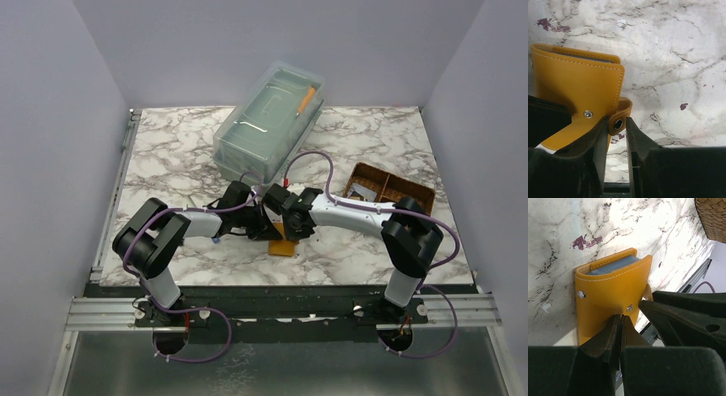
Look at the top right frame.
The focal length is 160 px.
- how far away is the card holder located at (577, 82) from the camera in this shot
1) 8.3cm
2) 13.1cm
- 2
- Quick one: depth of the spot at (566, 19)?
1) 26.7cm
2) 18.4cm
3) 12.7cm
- 3
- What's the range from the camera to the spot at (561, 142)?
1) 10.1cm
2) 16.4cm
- 2
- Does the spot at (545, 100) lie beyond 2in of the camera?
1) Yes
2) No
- 1
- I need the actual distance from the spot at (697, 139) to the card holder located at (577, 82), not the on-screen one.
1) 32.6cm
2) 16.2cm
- 2
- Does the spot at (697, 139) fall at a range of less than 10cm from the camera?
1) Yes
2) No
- 2
